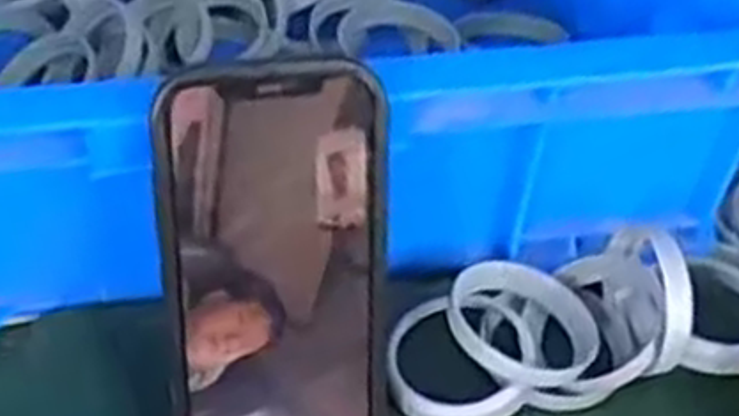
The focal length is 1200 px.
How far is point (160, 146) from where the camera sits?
0.390 m

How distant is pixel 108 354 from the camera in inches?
18.50

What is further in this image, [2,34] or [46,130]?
[2,34]

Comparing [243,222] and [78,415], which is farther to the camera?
[78,415]

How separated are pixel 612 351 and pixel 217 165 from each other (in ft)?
0.631

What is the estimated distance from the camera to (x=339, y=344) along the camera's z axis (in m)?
0.426

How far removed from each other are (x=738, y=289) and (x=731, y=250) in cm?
2.2

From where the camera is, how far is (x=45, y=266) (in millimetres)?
469

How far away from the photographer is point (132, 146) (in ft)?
1.342

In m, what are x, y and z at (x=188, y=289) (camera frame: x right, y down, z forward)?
(-0.062, 0.028, 0.410)

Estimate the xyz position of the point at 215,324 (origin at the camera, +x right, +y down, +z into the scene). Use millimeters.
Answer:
(-54, 41, 416)

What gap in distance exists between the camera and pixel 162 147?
1.281ft

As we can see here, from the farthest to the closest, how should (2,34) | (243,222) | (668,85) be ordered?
1. (2,34)
2. (668,85)
3. (243,222)

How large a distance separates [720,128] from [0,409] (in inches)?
11.87

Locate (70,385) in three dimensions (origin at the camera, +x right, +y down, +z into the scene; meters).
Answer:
(-0.118, 0.070, 0.462)

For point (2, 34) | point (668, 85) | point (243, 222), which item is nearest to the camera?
point (243, 222)

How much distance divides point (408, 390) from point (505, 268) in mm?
66

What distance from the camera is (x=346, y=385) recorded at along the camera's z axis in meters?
0.431

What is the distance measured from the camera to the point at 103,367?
1.532 ft

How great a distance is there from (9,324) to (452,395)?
18.0 centimetres

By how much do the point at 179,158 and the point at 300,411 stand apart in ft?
0.342

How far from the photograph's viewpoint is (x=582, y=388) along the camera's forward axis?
0.466m

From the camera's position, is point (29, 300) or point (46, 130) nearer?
point (46, 130)
